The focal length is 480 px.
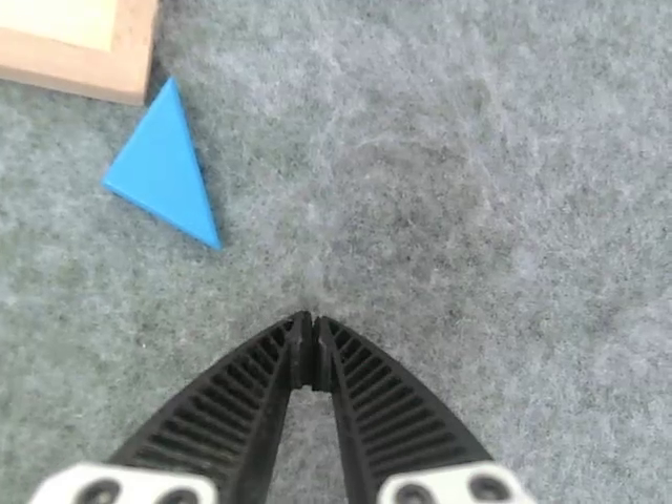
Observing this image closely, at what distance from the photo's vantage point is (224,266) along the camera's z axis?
0.141 m

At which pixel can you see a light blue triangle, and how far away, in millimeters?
(169,173), 130 millimeters

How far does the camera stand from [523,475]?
169 millimetres

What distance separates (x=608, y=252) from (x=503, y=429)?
0.274ft

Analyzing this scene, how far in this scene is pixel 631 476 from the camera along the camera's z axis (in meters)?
0.185

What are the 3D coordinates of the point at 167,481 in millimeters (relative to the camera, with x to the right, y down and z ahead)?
(-25, 35, 72)

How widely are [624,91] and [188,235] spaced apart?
0.189 metres

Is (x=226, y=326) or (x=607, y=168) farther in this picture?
(x=607, y=168)

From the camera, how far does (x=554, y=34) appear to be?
7.61 inches

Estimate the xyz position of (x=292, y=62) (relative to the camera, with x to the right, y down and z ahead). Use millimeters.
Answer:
(-12, -60, 155)

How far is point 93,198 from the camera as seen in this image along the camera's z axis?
131 millimetres

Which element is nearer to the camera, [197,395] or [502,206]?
[197,395]

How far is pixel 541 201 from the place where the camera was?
0.184 metres

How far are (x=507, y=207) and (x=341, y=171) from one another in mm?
67

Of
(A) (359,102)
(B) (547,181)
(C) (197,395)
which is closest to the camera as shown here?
(C) (197,395)

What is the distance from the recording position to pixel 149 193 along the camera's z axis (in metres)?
0.127

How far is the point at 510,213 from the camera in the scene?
0.586 feet

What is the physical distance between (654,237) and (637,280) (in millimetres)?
21
